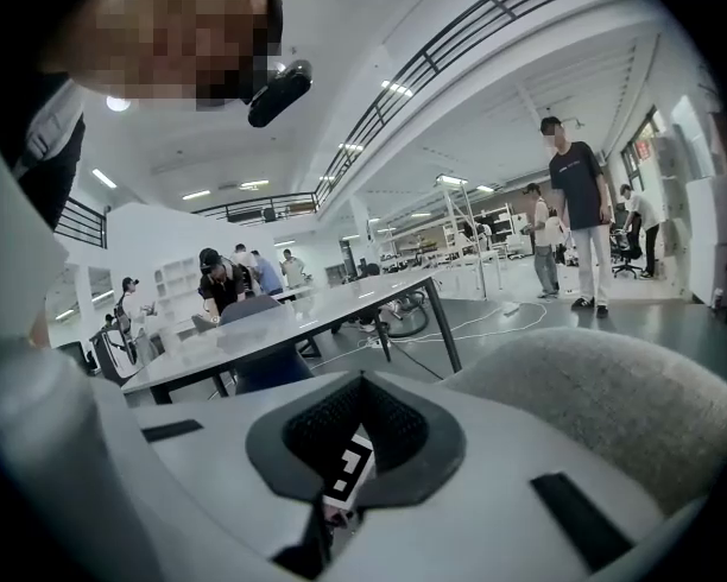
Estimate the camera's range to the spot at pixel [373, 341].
Around 1.94 m

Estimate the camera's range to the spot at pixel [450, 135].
Around 2.29 m

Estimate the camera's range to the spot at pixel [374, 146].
Around 2.46 m

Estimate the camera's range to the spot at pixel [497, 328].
Around 1.36 m

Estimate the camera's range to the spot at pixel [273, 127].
Around 3.85 m

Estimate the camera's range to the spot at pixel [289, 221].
Around 5.12 m

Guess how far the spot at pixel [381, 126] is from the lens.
Around 2.47 m

